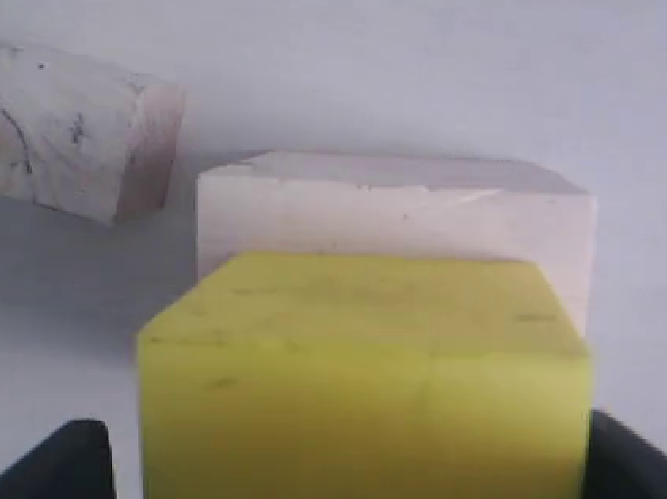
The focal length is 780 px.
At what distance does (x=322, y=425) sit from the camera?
100mm

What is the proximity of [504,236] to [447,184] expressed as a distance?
0.058 feet

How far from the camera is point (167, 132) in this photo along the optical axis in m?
0.23

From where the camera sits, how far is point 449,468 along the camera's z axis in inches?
3.89

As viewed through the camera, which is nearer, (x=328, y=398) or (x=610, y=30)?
(x=328, y=398)

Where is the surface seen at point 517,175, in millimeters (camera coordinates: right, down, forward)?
(45, -18, 193)

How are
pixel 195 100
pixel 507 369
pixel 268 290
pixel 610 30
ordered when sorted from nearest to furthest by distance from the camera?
pixel 507 369 → pixel 268 290 → pixel 610 30 → pixel 195 100

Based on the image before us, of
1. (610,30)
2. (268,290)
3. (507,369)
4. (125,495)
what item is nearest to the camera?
(507,369)

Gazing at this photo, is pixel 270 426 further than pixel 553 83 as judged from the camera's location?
No

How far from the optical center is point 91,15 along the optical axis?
9.55 inches

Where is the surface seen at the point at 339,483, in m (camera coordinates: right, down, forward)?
(0.001, 0.030, 0.101)

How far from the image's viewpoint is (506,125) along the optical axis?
231 millimetres

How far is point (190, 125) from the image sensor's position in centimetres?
24.5

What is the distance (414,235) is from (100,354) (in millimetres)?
146

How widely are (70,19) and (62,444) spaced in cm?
17.6

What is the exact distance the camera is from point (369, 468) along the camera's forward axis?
100mm

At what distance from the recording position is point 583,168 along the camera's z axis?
0.753 ft

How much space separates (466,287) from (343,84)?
117mm

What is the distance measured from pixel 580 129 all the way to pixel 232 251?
0.382 ft

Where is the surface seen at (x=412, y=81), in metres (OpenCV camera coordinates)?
(0.023, -0.050, 0.232)

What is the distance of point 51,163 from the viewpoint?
21.3 cm

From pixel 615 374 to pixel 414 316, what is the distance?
14.8cm

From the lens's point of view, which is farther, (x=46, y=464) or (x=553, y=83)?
(x=553, y=83)
